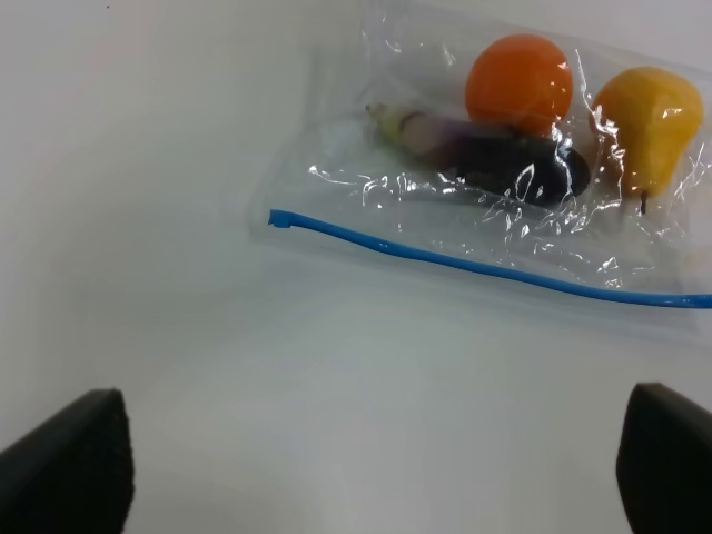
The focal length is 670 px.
What's the depth to the spot at x=319, y=414?
a) 113.2cm
b) 80.5cm
c) 57.3cm
d) 40.7cm

d)

how far away is the spot at x=286, y=336 from the camera in this shot
a) 44.0cm
b) 74.3cm
c) 15.4cm
d) 26.0cm

a)

Please determine whether the spot at x=293, y=507 is closer to the camera than the spot at x=436, y=219.
a) No
b) Yes

b)

